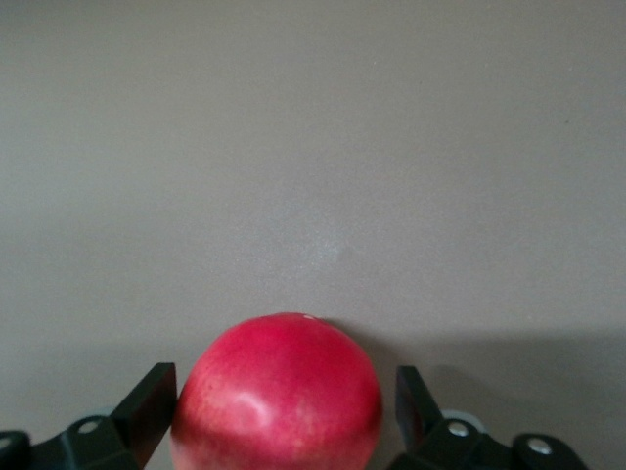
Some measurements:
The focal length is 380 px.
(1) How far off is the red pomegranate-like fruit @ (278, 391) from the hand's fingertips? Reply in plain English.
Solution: Distance from the claw tips to the red pomegranate-like fruit @ (278, 391) is estimated at 44 mm.
